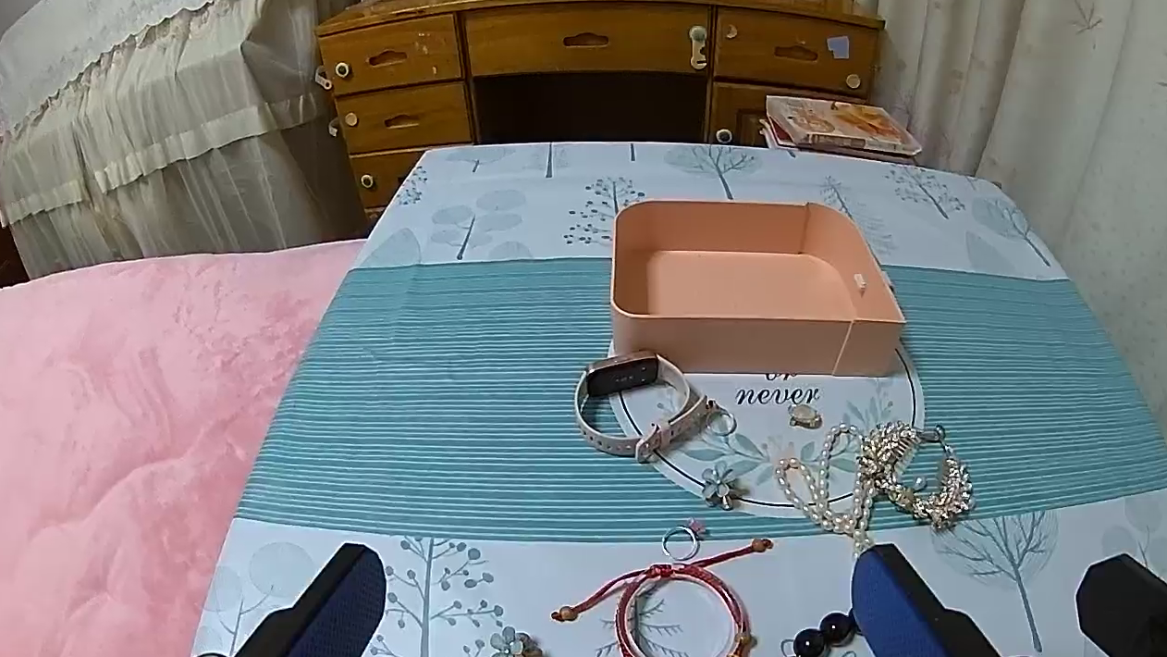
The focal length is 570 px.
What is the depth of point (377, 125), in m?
1.110
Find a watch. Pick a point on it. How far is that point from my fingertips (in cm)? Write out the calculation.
Where the fingertips would meet: pixel (612, 539), depth: about 13.1 cm
Watch: pixel (634, 370), depth: about 32.9 cm
Ahead = object depth - fingertip depth = 32.9 - 13.1 = 19.8 cm
Right of the fingertips: about 1.3 cm
Down from the fingertips: about -4.7 cm
Straight-line distance = sqrt(ahead^2 + right^2 + down^2) = sqrt(19.8^2 + 1.3^2 + (-4.7)^2) = 20.4 cm
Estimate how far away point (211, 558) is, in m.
0.399
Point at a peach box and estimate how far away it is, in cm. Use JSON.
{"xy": [717, 287], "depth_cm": 39.9}
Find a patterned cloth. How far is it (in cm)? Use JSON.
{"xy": [423, 437], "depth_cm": 32.2}
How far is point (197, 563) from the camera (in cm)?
39.5
